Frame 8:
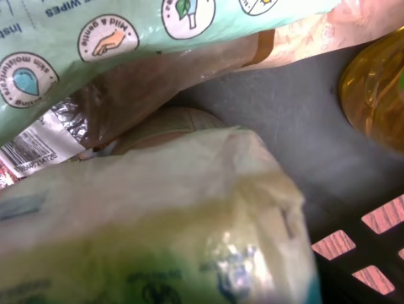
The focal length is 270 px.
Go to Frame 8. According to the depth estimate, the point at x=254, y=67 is 114 mm from the camera.
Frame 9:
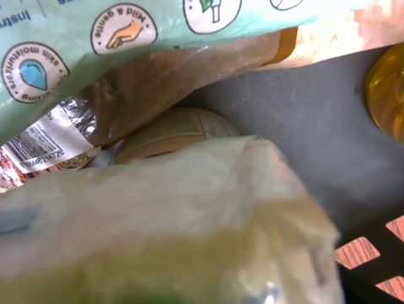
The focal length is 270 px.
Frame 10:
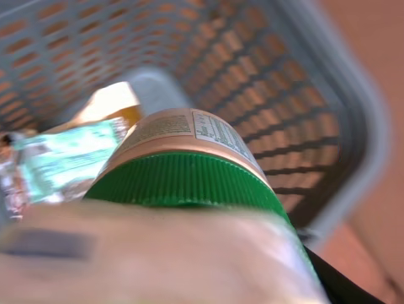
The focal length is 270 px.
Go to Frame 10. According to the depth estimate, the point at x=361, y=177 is 249 mm from the camera.
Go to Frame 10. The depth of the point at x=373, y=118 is 272 mm.
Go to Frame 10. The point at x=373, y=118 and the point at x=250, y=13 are 164 mm apart.
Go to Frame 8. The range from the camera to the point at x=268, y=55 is 107 mm.
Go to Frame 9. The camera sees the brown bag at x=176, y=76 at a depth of 97 mm.
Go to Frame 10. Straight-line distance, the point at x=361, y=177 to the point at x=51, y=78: 330 mm.
